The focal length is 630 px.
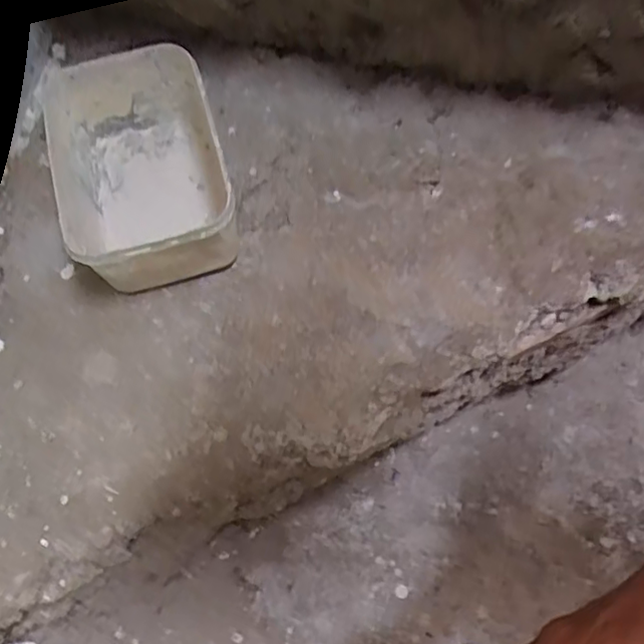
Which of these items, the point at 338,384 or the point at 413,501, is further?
the point at 413,501

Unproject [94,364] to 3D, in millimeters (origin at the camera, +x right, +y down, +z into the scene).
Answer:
(-194, 36, 543)

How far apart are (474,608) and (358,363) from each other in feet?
0.998

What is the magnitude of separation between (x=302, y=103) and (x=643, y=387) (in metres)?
0.492

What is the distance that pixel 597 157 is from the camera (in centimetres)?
58.3

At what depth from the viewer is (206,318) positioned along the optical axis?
0.551 m

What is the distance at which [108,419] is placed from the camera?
1.707ft

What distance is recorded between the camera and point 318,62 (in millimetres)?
649

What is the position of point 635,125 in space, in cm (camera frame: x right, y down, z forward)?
(29.5, -18.5, 58.8)

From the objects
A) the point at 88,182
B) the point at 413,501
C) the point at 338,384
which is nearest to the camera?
the point at 338,384

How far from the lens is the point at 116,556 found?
1.617ft

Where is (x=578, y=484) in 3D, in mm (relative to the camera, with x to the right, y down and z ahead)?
(279, 176, 681)

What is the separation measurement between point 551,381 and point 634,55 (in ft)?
1.125

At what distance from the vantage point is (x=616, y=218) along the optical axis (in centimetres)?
54.6

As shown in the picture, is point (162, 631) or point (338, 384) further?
point (162, 631)

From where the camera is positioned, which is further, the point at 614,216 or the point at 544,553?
the point at 544,553

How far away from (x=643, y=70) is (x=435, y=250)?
0.231 meters

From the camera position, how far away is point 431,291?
1.798 ft

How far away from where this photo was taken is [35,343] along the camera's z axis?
556 mm

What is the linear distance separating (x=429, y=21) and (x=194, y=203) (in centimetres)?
27.4

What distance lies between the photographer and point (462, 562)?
65.5 centimetres

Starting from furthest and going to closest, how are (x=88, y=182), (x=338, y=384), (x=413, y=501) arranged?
(x=413, y=501) > (x=88, y=182) > (x=338, y=384)

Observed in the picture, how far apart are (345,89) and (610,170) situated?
26.6 cm
